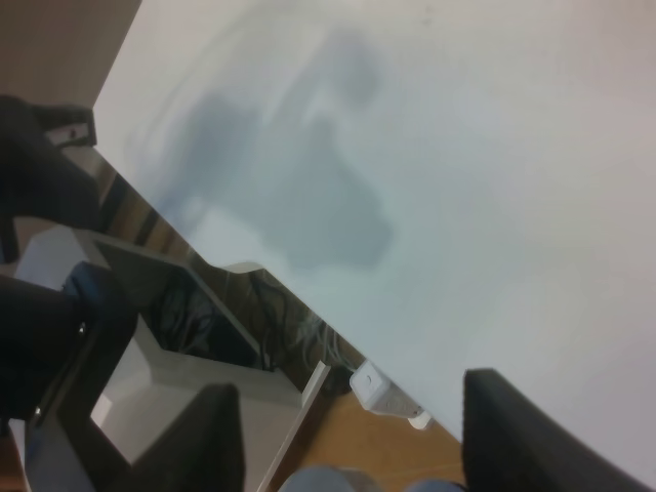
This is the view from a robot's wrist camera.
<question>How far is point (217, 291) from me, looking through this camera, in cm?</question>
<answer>181.0 cm</answer>
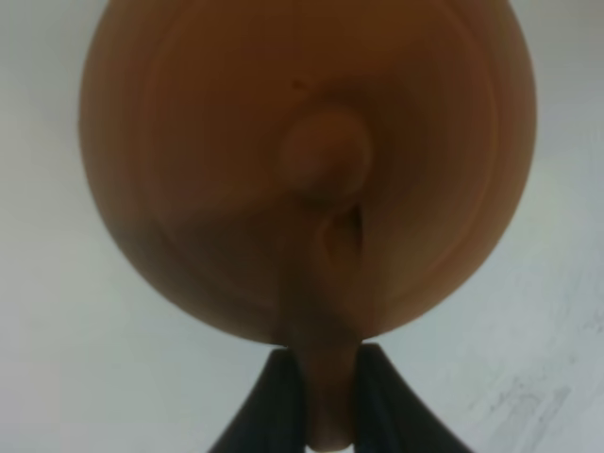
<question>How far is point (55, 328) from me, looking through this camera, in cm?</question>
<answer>20.8 cm</answer>
